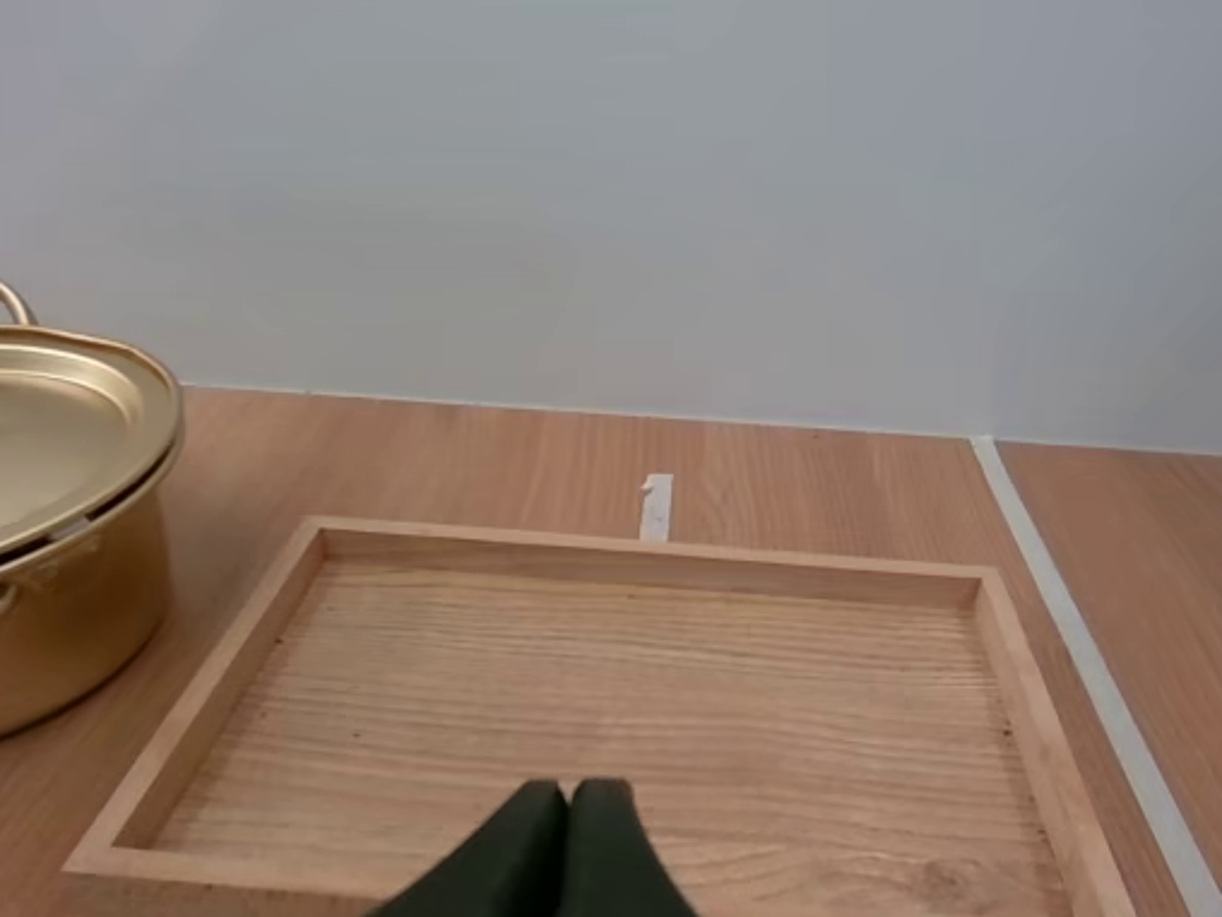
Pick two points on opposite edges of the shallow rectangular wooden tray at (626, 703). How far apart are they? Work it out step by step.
True span: about 26.0 cm
Edge pixels: (161, 723), (1085, 794)
Span in pixels = sqrt((1085 - 161)^2 + (794 - 723)^2) = 927 px
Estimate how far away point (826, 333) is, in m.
0.46
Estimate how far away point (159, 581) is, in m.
0.32
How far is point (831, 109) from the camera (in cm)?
39.5
